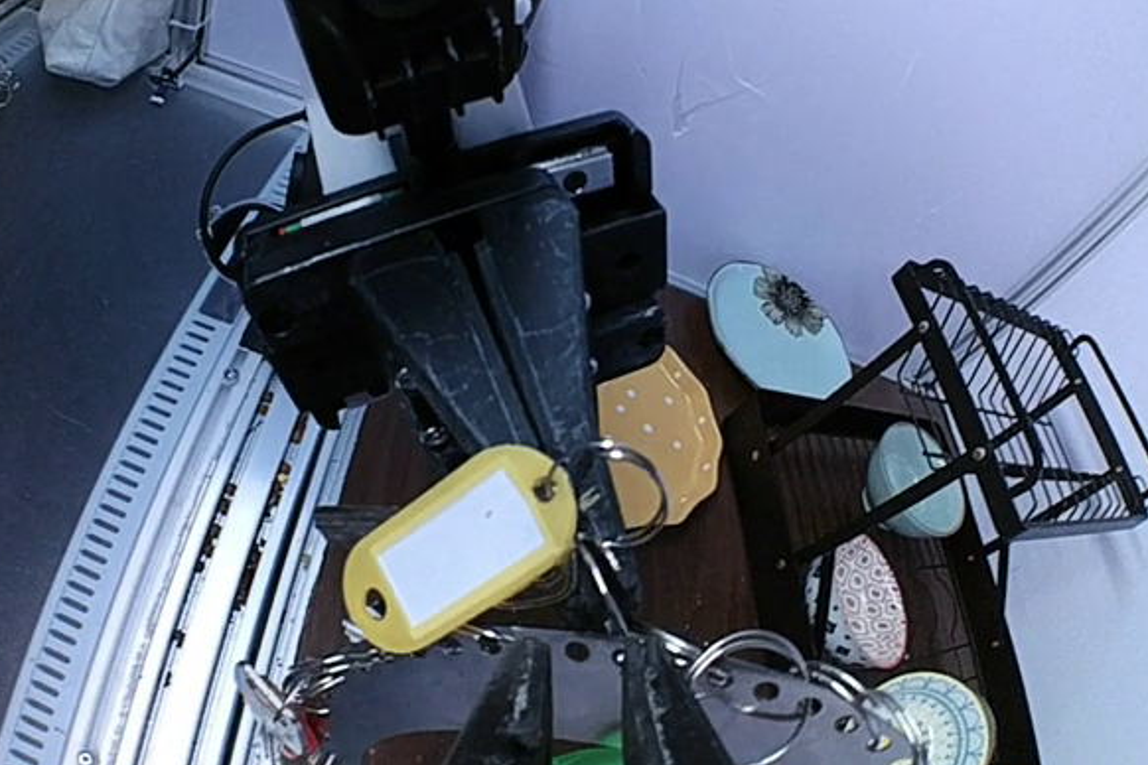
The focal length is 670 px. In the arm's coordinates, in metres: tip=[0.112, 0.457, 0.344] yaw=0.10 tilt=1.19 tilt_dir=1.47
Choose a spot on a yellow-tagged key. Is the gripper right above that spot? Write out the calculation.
Yellow-tagged key: at (478, 539)
Where the gripper would land: (562, 676)
Offset right in the image ≈ -0.018 m
Offset up in the image ≈ 0.019 m
Image right, in the arm's axes = (cos(yaw), sin(yaw)) = (cos(0.10), sin(0.10)) = (0.995, 0.100)
Image up, in the arm's axes = (-sin(yaw), cos(yaw)) = (-0.100, 0.995)
Move = offset right × image right + offset up × image up = -0.018 × (0.995, 0.100) + 0.019 × (-0.100, 0.995) = (-0.020, 0.017) m
New position = tip + move = (0.112, 0.457) + (-0.020, 0.017) = (0.092, 0.474) m
Distance to move = √((-0.020)² + 0.017²) = 0.026 m
Lined up (within 0.02 m)? 0.026 ≥ 0.02, so no
